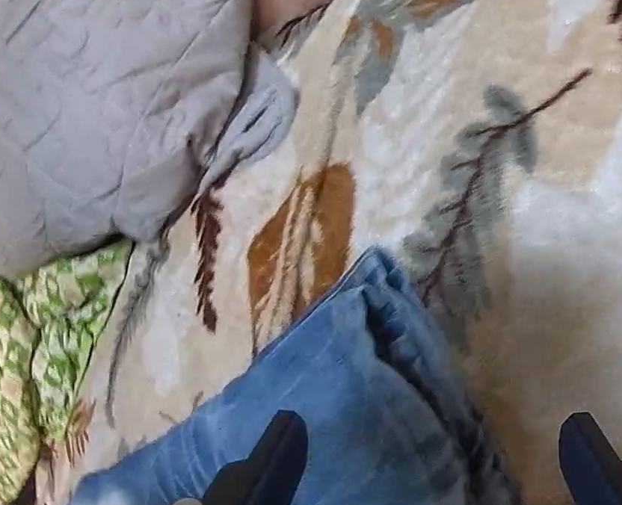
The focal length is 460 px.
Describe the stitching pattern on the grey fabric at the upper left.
Quilted diamond-like lines
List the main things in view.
Folded blue denim, patterned blanket, grey quilted fabric, green patterned fabric, dark gripper fingers
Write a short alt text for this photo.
A gripper reaches toward folded blue denim lying on a soft, leaf-patterned blanket.
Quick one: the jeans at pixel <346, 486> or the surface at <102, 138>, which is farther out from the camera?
The surface at <102, 138> is further away.
